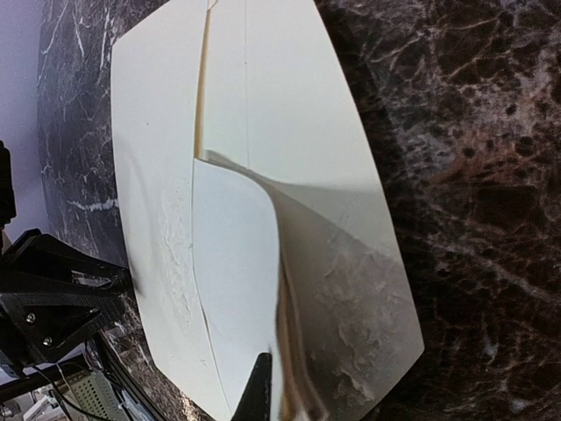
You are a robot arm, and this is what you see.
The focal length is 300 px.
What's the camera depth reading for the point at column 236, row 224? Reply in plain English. In this image, the depth of the point at column 236, row 224 is roughly 0.095 meters.
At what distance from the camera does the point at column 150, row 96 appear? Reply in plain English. Relative to the camera, the point at column 150, row 96 sits at a depth of 0.119 meters.
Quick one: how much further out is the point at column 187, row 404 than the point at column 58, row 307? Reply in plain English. The additional distance from the camera to the point at column 187, row 404, beyond the point at column 58, row 307, is 0.029 meters.
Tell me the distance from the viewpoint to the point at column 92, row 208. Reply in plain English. Looking through the camera, the point at column 92, row 208 is about 0.215 meters away.
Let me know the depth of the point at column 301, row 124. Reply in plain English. From the lens, the point at column 301, row 124 is about 0.073 meters away.
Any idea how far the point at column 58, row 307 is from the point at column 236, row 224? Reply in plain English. In the real scene, the point at column 58, row 307 and the point at column 236, row 224 are separated by 0.146 meters, point to point.
